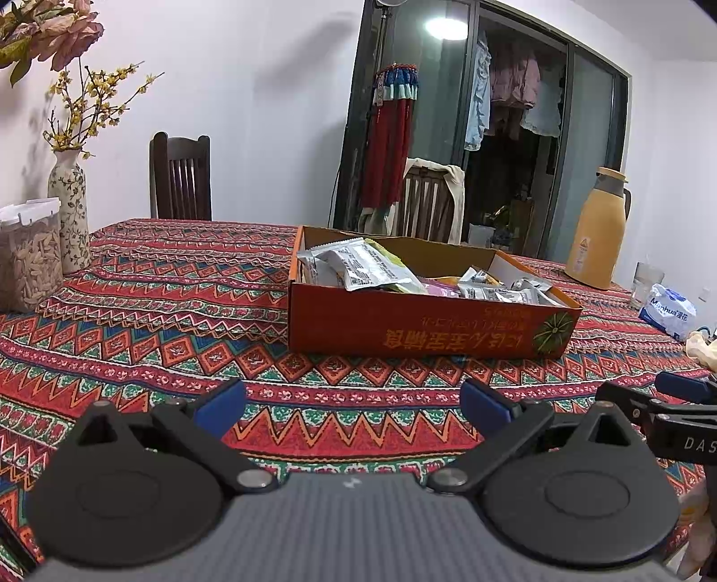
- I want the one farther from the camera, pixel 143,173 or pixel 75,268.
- Pixel 143,173.
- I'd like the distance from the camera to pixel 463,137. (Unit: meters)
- 1.99 m.
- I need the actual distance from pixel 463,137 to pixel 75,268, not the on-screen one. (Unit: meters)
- 2.24 m.
